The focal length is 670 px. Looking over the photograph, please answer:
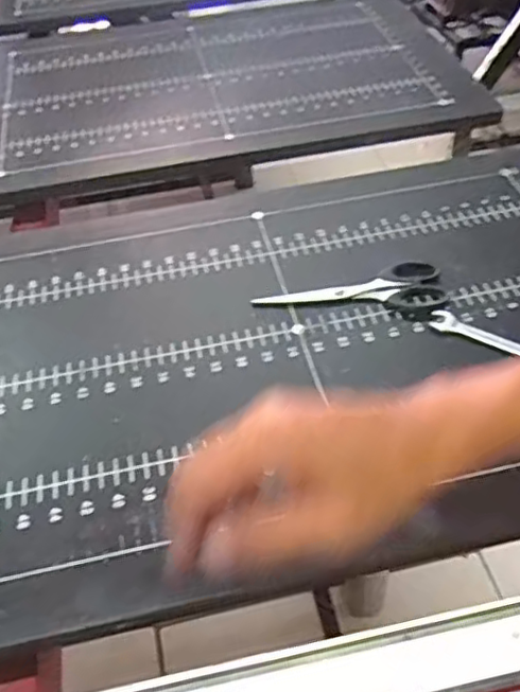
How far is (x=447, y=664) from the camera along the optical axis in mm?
344

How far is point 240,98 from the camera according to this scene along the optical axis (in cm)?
82.7

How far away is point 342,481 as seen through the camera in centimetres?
28.6

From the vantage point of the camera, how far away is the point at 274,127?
776mm

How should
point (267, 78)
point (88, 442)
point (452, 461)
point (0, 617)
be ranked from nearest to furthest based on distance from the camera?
point (452, 461) < point (0, 617) < point (88, 442) < point (267, 78)

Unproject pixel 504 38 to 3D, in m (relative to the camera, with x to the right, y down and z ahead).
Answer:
(0.750, -0.943, 2.072)

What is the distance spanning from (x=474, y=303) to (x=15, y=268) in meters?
0.40

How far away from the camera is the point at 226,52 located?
0.94 m

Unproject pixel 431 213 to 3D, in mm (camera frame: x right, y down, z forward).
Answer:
(162, -125, 635)

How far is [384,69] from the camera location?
34.17 inches

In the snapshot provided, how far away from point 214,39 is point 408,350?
660 mm

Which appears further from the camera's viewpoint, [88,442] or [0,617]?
[88,442]

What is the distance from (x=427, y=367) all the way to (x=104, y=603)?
0.920 ft

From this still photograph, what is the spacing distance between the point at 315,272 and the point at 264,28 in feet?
1.89

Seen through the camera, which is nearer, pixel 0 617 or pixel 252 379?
pixel 0 617

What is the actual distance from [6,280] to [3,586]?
0.29 metres

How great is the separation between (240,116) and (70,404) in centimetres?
45.2

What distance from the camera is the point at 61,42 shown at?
3.262 ft

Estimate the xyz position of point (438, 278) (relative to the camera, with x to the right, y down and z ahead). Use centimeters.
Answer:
(14.9, -5.6, 56.1)

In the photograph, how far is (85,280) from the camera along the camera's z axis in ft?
1.95

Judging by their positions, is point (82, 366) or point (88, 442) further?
point (82, 366)

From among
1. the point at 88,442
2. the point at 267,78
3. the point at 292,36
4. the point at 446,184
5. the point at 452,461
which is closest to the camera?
the point at 452,461

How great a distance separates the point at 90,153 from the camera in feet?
2.50
